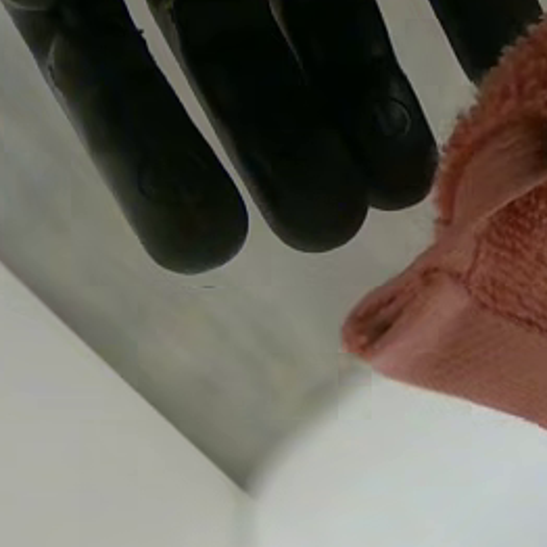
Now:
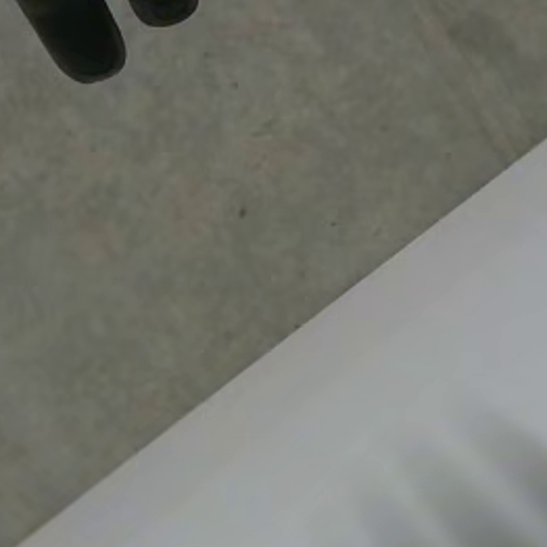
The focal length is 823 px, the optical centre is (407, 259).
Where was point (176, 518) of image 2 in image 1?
[470, 403]
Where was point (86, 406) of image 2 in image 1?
[344, 315]
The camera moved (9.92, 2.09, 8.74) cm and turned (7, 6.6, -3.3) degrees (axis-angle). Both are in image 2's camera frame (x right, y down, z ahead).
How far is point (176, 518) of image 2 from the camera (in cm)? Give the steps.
Match in image 1: (470, 403)
Lens distortion: small
Without the rotation = (470, 403) rotated by (-7, -6.6, 3.3) degrees = (364, 510)
Shift in x = 364 - 176 = 188 px
Pixels from centre = 364 - 407 = -43 px
Depth = (focal length · move right - pixels from centre · move ahead) / shift = (823 · 9.92 - (-43) · 8.74) / 188 = (8164.16 - (-375.82)) / 188 = 8539.98 / 188 = 45.4 cm
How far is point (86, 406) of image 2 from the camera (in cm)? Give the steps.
Match in image 1: (344, 315)
Lens distortion: small
Without the rotation = (344, 315) rotated by (-7, -6.6, 3.3) degrees = (239, 413)
Shift in x = 239 - 86 = 153 px
Pixels from centre = 239 - 407 = -168 px
Depth = (focal length · move right - pixels from centre · move ahead) / shift = (823 · 9.92 - (-168) · 8.74) / 153 = (8164.16 - (-1468.32)) / 153 = 9632.48 / 153 = 63.0 cm
